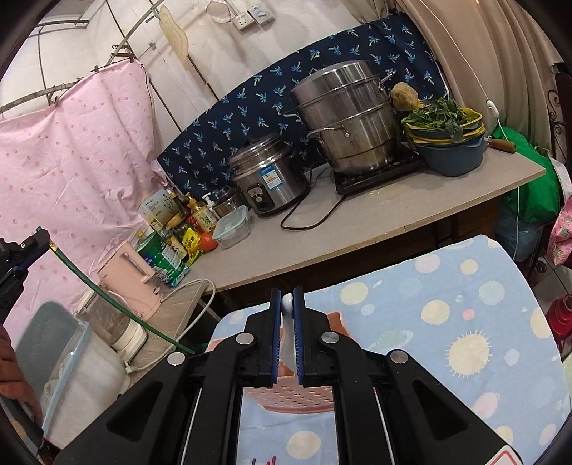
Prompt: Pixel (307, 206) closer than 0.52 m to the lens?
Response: no

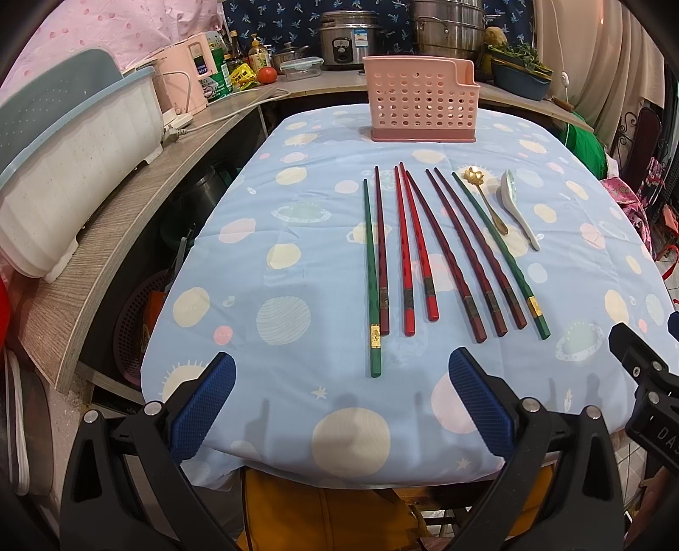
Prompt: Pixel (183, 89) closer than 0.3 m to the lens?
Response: no

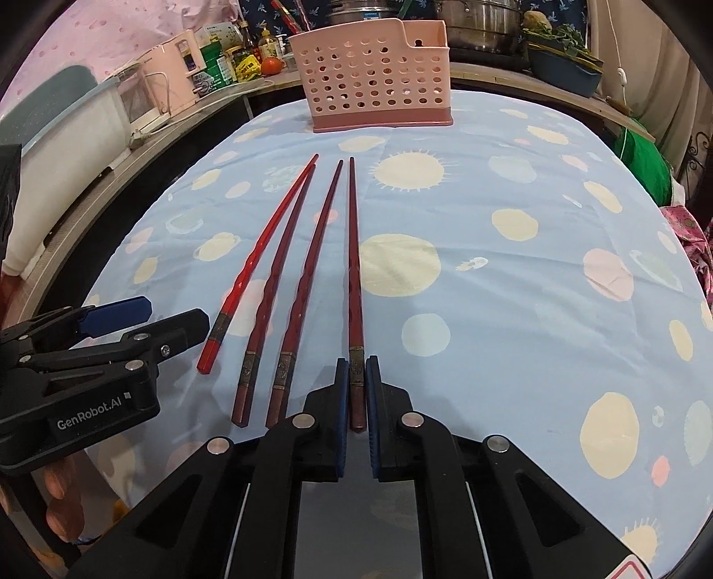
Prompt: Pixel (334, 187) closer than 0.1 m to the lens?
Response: no

